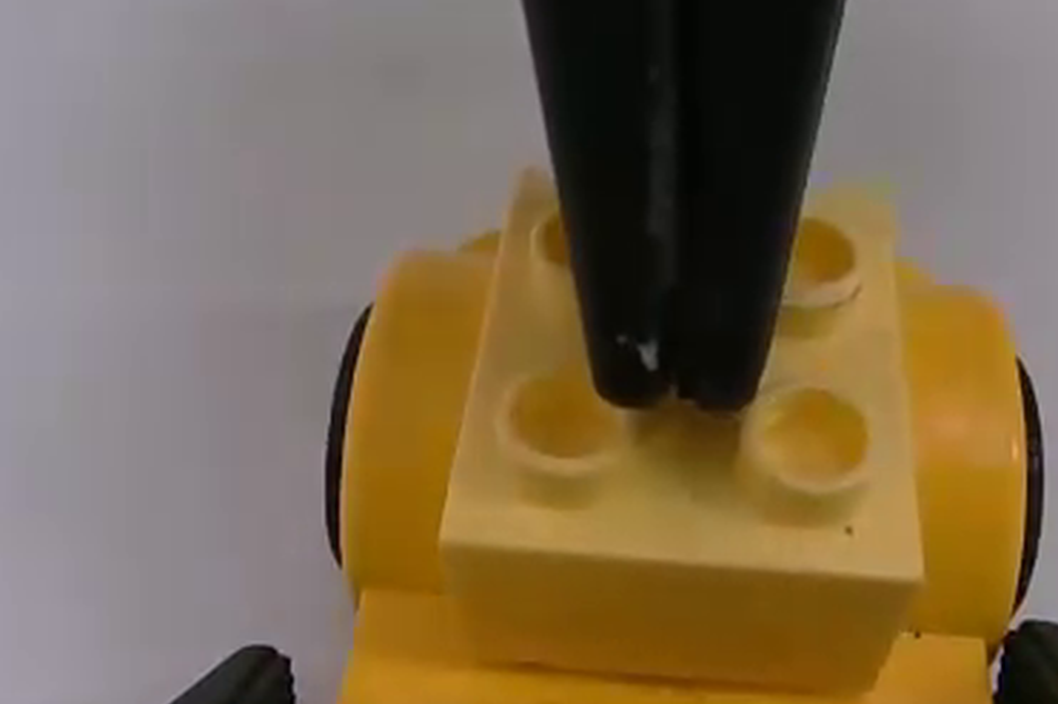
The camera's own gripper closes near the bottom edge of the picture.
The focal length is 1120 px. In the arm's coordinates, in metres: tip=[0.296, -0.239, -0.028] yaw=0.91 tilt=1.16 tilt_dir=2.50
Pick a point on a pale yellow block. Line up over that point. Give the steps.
Pale yellow block: pixel (677, 557)
Spot straight below the gripper: (634, 699)
Offset right in the picture ≈ 0.004 m
Offset up in the picture ≈ 0.000 m
Picture right, in the arm's axes = (cos(yaw), sin(yaw)) = (cos(0.91), sin(0.91)) = (0.614, 0.790)
Picture up, in the arm's axes = (-sin(yaw), cos(yaw)) = (-0.790, 0.614)
Move = offset right · picture right + offset up · picture up = 0.004 · (0.614, 0.790) + 0.000 · (-0.790, 0.614) = (0.002, 0.003) m
Target = tip + move = (0.296, -0.239) + (0.002, 0.003) = (0.298, -0.236) m
Distance to move = √(0.002² + 0.003²) = 0.004 m
Already lined up (within 0.02 m)? 0.004 < 0.02, so yes
